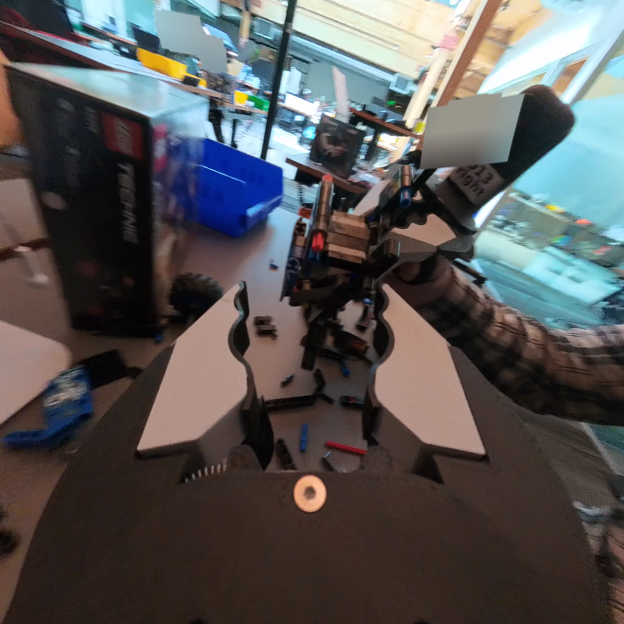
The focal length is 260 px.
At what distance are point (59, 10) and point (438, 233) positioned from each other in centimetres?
353.2

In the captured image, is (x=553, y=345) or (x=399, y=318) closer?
(x=399, y=318)

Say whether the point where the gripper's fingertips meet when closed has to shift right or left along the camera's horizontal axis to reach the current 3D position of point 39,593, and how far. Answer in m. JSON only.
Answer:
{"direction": "left", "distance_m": 0.043}

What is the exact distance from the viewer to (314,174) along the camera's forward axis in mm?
1564

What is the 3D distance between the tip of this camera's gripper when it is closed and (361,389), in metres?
0.19

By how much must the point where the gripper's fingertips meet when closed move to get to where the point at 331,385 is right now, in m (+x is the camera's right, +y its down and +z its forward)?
(0.022, 0.097, 0.139)

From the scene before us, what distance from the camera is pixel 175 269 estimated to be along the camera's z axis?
1.035 ft

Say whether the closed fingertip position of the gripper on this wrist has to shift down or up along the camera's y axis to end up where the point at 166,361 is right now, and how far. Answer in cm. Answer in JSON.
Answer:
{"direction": "down", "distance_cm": 3.1}

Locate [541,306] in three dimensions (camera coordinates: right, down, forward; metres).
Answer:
(2.674, -0.059, 3.049)

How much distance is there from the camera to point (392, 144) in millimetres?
4389

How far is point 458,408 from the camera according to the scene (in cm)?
6.9

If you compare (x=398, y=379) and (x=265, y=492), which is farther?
(x=398, y=379)

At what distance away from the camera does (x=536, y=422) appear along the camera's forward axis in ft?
5.00

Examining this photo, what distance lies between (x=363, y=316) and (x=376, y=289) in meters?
0.28

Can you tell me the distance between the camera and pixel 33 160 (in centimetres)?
16.5

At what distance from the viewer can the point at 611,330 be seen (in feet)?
1.10

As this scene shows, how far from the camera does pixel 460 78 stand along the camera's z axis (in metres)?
3.00

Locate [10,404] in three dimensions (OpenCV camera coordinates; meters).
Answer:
(-0.211, 0.065, 0.184)

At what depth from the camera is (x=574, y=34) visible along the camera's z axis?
3.12 m

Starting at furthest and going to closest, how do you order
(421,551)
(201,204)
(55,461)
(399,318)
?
(201,204)
(55,461)
(399,318)
(421,551)

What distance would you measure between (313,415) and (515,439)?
0.21 metres

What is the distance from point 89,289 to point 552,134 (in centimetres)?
37.3

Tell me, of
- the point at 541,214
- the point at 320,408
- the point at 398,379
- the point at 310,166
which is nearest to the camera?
the point at 398,379

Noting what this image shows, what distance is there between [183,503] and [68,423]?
178 millimetres

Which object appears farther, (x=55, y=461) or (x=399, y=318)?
(x=55, y=461)

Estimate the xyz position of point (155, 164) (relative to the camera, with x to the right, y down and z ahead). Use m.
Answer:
(-0.111, -0.104, 0.185)

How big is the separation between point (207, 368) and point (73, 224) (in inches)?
7.74
